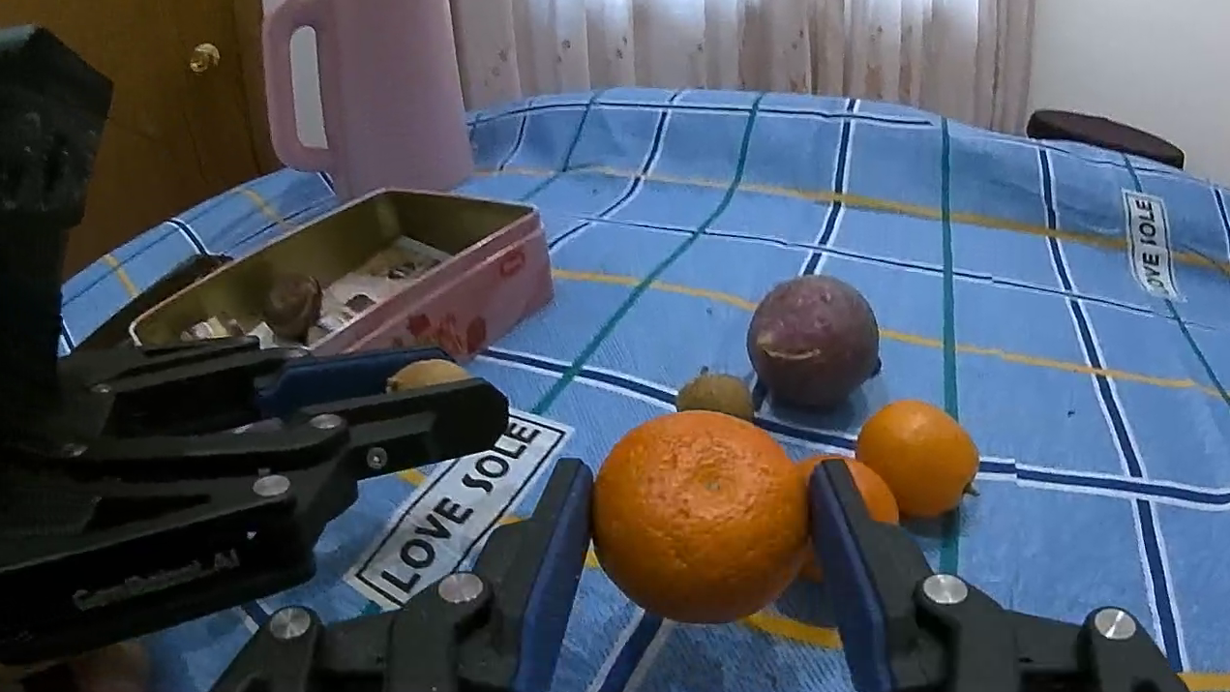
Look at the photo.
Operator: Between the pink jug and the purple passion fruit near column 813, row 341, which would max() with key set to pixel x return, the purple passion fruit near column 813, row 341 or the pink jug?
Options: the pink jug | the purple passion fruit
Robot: the purple passion fruit
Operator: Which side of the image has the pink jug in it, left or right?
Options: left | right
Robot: left
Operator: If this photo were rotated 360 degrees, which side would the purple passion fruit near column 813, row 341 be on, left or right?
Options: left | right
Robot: right
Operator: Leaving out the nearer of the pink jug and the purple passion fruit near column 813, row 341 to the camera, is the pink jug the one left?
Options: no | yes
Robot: yes
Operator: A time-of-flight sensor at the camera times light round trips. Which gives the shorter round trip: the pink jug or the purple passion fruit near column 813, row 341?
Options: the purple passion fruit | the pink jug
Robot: the purple passion fruit
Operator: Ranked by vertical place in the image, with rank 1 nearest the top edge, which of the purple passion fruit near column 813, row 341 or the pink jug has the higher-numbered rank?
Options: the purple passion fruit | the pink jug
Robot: the purple passion fruit
